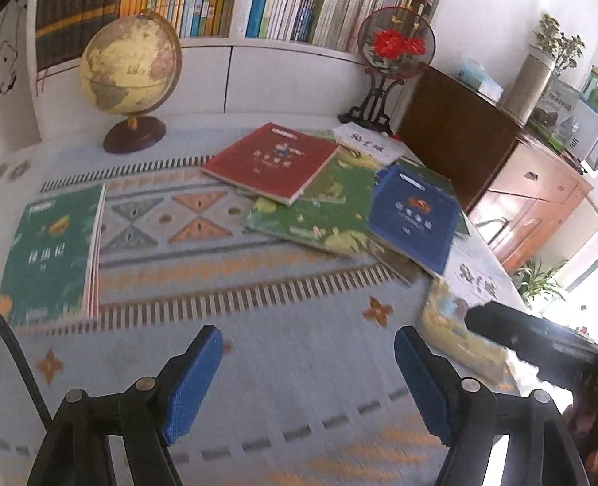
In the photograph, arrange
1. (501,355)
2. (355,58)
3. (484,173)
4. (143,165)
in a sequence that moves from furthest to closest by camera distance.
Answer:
(355,58) > (484,173) > (143,165) > (501,355)

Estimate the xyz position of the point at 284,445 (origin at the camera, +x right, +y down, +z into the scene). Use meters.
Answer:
(-0.015, 0.183, 0.198)

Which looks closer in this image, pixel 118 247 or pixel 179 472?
pixel 179 472

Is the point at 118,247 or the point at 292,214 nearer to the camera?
the point at 118,247

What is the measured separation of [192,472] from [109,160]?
500 millimetres

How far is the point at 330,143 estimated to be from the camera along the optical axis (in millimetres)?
528

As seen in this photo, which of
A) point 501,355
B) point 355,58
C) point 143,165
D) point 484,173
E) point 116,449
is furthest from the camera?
point 355,58

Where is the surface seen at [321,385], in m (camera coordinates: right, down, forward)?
(0.022, 0.142, 0.245)

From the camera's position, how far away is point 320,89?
61.0 cm

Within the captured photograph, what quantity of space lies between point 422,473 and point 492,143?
61.3 centimetres

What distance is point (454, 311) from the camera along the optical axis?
13.07 inches

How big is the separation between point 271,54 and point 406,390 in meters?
0.671

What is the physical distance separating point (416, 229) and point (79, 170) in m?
0.606

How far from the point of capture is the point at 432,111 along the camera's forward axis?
617 mm

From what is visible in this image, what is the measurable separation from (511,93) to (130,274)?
2.563ft

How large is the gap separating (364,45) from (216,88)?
36.3cm

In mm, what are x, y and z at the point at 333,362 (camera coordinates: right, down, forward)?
(36, 124, 264)

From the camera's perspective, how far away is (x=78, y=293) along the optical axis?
0.731ft

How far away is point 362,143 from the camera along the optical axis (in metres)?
0.585

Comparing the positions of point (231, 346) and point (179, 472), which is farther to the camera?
point (231, 346)

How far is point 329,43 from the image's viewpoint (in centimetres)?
55.2

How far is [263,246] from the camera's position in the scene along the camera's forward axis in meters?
0.346

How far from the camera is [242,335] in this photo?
26.5 centimetres
